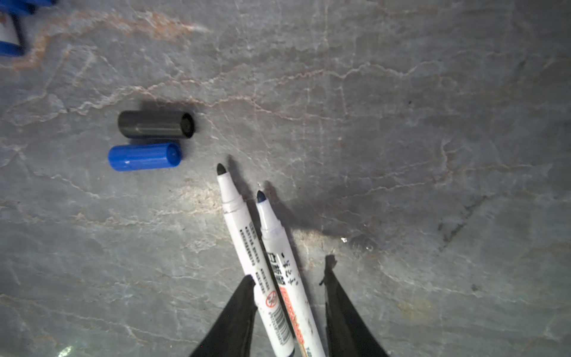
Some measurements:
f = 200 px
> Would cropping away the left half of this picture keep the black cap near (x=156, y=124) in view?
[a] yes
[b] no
[b] no
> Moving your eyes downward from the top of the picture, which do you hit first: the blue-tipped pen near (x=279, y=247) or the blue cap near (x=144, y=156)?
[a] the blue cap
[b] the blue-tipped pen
[a] the blue cap
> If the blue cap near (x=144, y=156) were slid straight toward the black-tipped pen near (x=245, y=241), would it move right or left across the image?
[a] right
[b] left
[a] right
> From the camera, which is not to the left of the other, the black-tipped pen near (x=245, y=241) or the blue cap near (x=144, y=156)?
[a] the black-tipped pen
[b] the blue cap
[a] the black-tipped pen
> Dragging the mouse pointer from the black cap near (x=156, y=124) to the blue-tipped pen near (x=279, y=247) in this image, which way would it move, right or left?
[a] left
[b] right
[b] right
